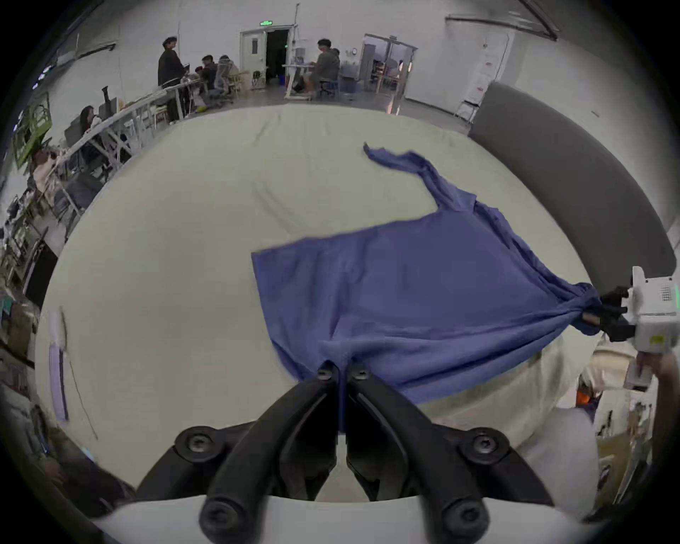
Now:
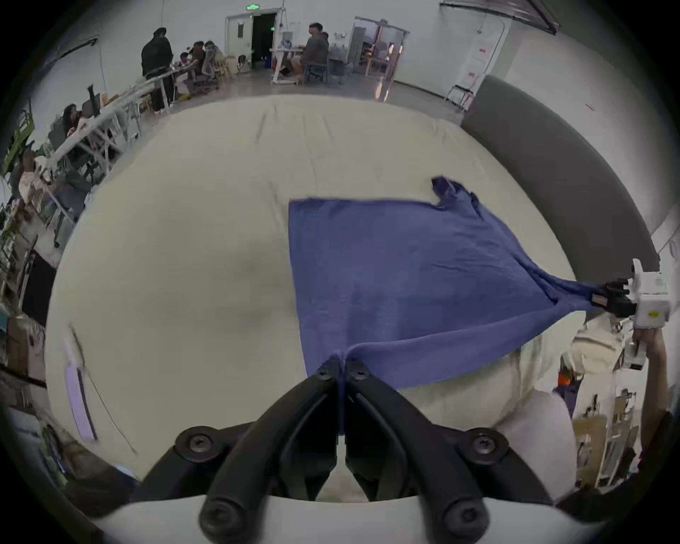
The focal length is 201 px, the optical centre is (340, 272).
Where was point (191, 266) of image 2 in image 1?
[169, 258]
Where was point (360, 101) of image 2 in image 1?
[365, 110]
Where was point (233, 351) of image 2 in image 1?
[194, 349]
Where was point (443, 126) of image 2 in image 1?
[450, 134]
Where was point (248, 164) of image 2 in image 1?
[243, 164]
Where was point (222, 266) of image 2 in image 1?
[198, 259]
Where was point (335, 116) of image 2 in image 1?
[338, 123]
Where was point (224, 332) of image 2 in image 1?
[188, 327]
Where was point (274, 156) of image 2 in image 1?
[270, 156]
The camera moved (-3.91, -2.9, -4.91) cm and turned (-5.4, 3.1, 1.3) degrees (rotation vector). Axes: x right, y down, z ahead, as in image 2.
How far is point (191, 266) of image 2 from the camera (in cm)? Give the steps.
Match in image 1: (169, 258)
Lens distortion: too large to triangulate
Estimated depth ~ 28.3 cm
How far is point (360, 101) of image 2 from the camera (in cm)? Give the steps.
Match in image 1: (365, 110)
Lens distortion: too large to triangulate
Estimated depth ~ 85.4 cm
